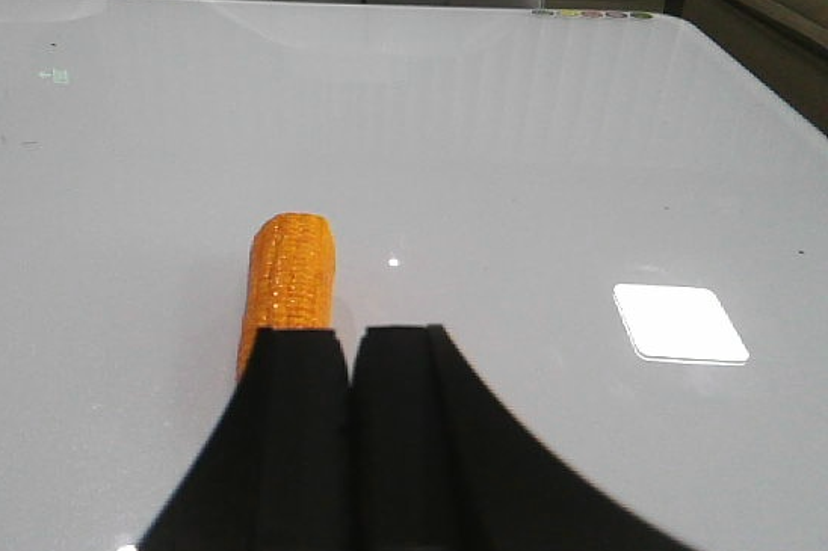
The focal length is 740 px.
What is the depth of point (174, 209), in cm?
47.0
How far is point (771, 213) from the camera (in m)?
0.481
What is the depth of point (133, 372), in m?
0.346
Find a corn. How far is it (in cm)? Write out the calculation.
Pixel: (292, 252)
Endpoints: (248, 292), (331, 302)
Size in the image = √((331 - 248)² + (302 - 292)²) = 84 px
Real size ≈ 3.8 cm
Distance = focal length × real size / size in the image = 740 × 3.8 / 84 = 33.5 cm
